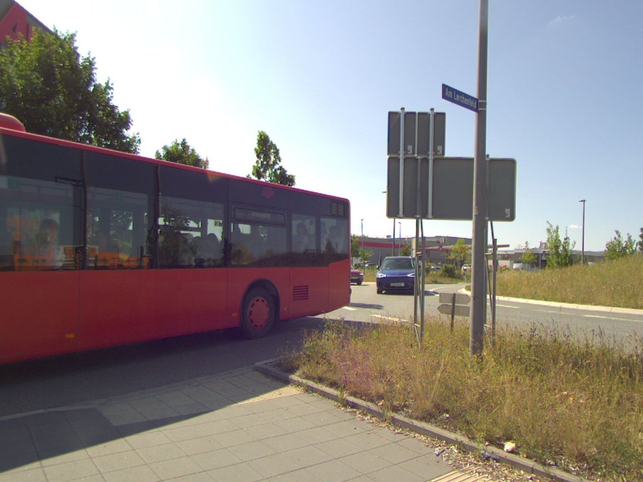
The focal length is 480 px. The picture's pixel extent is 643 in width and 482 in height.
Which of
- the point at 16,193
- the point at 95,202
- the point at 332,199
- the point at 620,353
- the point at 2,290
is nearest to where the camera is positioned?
the point at 2,290

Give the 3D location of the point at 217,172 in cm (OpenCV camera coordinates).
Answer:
(-174, -110, 799)

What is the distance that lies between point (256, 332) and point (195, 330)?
1.81 metres

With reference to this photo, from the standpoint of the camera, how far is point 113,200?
8746mm

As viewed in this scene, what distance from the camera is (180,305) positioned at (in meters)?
7.23

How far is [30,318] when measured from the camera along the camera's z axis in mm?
5381

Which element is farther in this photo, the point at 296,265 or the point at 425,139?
the point at 296,265

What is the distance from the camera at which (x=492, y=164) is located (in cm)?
724

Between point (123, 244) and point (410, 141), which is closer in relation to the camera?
point (123, 244)

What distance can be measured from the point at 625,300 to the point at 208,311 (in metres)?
12.1

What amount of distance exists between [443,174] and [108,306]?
199 inches

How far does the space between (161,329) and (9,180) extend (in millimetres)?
3049

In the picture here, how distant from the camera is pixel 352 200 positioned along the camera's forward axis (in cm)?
1175

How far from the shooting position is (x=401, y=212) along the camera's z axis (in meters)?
7.22

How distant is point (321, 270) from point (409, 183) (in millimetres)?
3925

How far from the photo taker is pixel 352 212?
11.6 meters

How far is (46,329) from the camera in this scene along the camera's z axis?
553 cm

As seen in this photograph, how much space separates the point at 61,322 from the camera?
5690mm

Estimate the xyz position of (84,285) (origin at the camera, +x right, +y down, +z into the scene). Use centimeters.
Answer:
(-299, 54, 593)

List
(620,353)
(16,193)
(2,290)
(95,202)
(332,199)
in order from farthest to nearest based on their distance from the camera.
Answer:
(332,199)
(95,202)
(16,193)
(620,353)
(2,290)

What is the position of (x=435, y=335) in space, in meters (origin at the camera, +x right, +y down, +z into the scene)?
(1.68, 1.34, 7.14)

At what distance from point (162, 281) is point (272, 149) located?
12.5m
